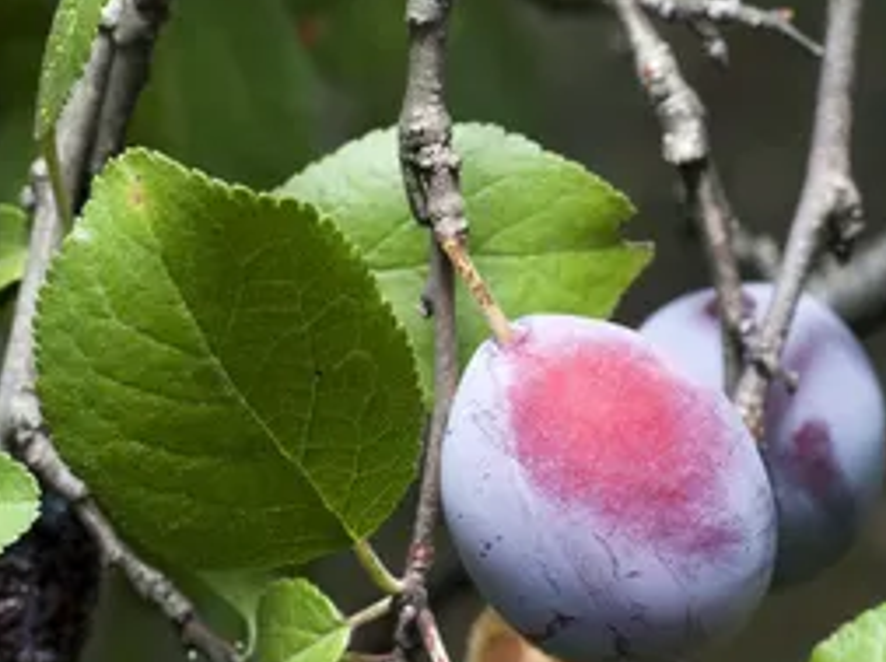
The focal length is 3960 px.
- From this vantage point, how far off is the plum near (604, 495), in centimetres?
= 41.8
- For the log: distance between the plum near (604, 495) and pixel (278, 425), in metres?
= 0.035
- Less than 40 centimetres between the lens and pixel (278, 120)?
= No.
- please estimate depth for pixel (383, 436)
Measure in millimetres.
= 416
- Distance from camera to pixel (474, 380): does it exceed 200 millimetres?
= Yes.
